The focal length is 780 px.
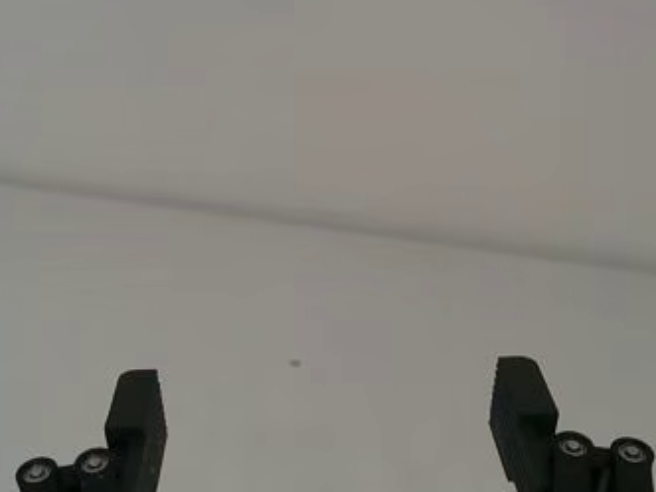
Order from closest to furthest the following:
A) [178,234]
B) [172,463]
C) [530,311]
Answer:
1. [172,463]
2. [530,311]
3. [178,234]

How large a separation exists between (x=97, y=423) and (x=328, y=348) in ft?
0.386

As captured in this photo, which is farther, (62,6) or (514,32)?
(62,6)

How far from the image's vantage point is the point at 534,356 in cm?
38.3

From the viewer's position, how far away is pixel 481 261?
1.551ft

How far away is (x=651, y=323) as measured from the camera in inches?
16.14

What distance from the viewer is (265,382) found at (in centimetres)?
36.4

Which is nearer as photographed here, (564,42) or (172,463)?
(172,463)

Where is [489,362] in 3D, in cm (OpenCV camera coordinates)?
(7.8, 5.7, 37.8)

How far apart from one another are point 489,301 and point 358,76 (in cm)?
15.3

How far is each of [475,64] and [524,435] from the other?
1.043 ft

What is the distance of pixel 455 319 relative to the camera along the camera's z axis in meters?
0.414

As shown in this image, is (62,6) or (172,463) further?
(62,6)

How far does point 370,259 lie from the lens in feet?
1.556

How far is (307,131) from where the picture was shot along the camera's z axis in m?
0.492

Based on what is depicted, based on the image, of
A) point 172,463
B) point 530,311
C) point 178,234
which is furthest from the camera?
point 178,234

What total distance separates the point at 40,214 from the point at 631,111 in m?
0.380

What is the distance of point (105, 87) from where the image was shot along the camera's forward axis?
52.6 cm

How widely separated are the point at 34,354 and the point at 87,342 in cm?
2.7

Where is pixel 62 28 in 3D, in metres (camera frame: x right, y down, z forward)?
(-0.177, -0.144, 0.516)

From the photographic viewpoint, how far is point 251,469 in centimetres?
31.2

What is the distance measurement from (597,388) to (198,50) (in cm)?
30.9

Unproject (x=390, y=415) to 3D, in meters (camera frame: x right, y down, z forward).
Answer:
(0.027, 0.076, 0.342)
